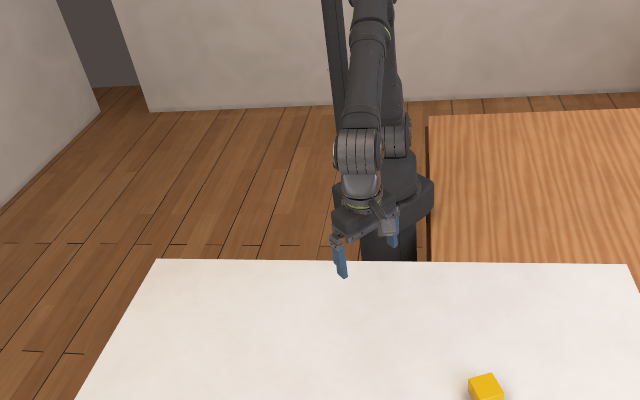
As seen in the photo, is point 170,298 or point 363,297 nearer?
point 363,297

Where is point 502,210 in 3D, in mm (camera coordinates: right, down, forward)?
(512, 29, 1477)

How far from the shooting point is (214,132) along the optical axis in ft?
12.19

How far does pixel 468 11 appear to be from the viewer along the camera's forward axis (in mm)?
3309

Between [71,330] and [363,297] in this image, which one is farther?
[71,330]

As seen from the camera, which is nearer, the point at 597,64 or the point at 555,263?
the point at 555,263

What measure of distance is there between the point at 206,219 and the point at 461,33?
6.579 feet

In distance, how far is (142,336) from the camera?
1262 millimetres

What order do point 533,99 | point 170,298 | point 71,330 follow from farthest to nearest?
point 533,99 > point 71,330 > point 170,298

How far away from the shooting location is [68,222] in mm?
3025

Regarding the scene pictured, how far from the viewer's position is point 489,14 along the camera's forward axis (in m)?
3.30

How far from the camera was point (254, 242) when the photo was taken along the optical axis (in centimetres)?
267.4

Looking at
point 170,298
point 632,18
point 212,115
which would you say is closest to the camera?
point 170,298

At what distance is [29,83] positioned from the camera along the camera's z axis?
348.1 centimetres

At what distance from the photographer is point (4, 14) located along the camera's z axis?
3.28 metres

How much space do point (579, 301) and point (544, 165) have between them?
0.57 meters

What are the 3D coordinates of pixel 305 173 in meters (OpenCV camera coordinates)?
(-0.087, -0.158, 3.139)

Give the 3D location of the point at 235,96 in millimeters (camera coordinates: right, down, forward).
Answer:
(-630, -772, 3923)

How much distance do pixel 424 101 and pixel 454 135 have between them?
1.95m

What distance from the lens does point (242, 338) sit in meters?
1.22

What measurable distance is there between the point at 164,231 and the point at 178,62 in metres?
1.54

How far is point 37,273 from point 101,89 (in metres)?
2.44

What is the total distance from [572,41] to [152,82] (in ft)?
9.61
